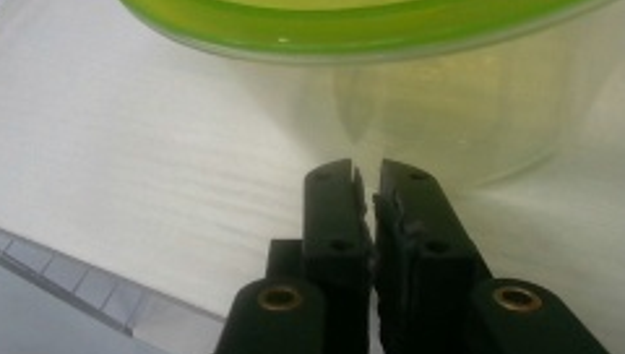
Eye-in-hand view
viewer distance to point (147,193) (cm) ... 14.7
viewer distance to point (139,321) (cm) ... 35.0
viewer distance to point (32,92) (cm) ... 18.5
viewer distance to point (415,326) (cm) ... 7.6
viewer distance to point (102,162) (cm) ... 15.7
viewer distance to point (253,258) (cm) ... 12.8
straight-line distance point (102,162) to point (509,331) (cm) ... 12.6
